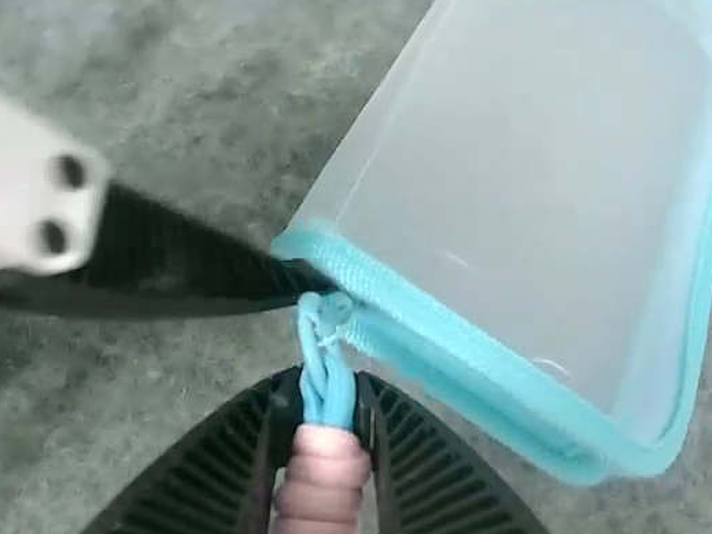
Q1. I want to know how far the pouch at [537, 168] is from the camera. Report lengths in mm. Answer in JSON.
A1. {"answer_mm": 249}

Q2. Does the point at [646, 205] lie beyond 200 mm of the camera? Answer in JSON.
A2. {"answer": true}

Q3. depth from camera for the point at [183, 353]
Report lengths in mm. Answer in JSON.
A3. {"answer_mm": 233}

Q4. What depth does the camera see the point at [560, 242] at? Report lengths in mm. Answer in JSON.
A4. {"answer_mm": 244}

Q5. Let me know the depth of the point at [404, 54]. Report lengths in mm. Answer in JSON.
A5. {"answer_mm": 252}

Q6. In this picture, how far from the camera is the point at [561, 488]? Report lengths in mm. Answer in JSON.
A6. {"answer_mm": 247}

Q7. Depth of the point at [615, 515] from the viewer? Report lengths in mm. Answer in JSON.
A7. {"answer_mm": 249}

Q8. Quick one: depth of the point at [2, 514]? Report lengths in mm. Answer in JSON.
A8. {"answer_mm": 222}

